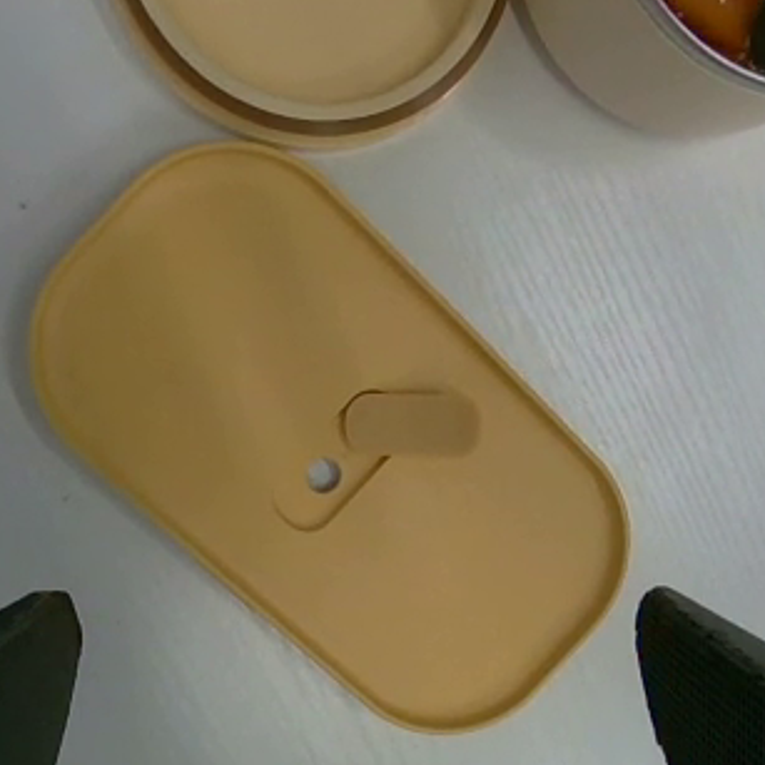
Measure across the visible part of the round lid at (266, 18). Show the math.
Physical size ≈ 10.0 cm
Opposite edges: (130, 18), (497, 18)
Size in pixels = 497 - 130 = 367 px
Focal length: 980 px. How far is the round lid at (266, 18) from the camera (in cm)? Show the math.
Distance from the camera = focal length · physical size / size in pixels = 980 · 10.0 / 367 = 26.7 cm
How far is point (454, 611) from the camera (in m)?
0.297
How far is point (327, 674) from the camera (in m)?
0.295
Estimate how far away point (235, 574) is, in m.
0.284
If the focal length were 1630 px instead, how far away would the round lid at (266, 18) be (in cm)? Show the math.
Distance from the camera = focal length · physical size / size in pixels = 1630 · 10.0 / 367 = 44.4 cm
